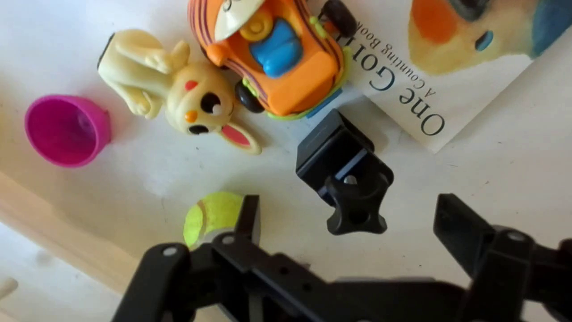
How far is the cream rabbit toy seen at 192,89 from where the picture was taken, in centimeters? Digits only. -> 22.8
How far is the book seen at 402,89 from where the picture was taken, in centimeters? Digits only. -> 25.2
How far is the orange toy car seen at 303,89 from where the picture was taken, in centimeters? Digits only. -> 19.3
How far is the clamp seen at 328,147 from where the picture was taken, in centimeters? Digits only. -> 21.6
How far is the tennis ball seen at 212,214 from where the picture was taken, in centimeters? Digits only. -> 25.5
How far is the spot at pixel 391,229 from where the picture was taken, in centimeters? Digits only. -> 30.9
